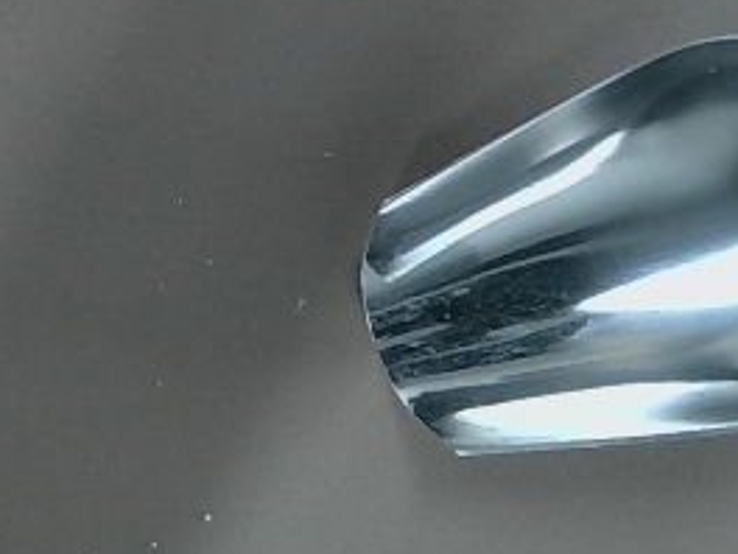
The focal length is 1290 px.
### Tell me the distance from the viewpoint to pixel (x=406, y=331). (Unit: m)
approx. 0.349 m

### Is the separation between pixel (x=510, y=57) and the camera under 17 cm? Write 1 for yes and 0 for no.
0

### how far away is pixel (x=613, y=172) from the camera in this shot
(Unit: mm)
approx. 335 mm

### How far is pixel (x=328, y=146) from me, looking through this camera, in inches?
approx. 14.2 in

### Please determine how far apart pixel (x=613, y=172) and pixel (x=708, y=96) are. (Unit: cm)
approx. 3.0 cm

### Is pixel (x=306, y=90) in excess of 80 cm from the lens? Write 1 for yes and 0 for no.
0

